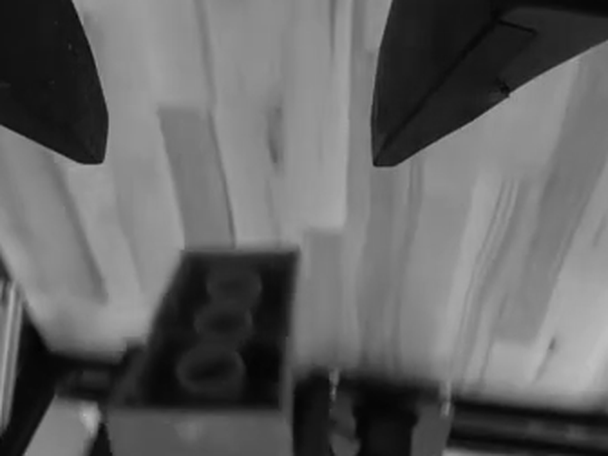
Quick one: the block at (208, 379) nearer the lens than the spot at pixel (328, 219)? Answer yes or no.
Yes
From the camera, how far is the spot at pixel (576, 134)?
36.9 cm
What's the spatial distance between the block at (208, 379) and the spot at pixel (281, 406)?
1.8 cm
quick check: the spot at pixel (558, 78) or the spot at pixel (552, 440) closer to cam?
The spot at pixel (558, 78)
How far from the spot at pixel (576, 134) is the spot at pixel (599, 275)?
12.7 cm
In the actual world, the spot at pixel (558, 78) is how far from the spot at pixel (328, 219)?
17.9 cm
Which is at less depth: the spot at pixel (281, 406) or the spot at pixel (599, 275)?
The spot at pixel (281, 406)
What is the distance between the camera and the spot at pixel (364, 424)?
55.0 cm
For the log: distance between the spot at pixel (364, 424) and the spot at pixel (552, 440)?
18.5 cm
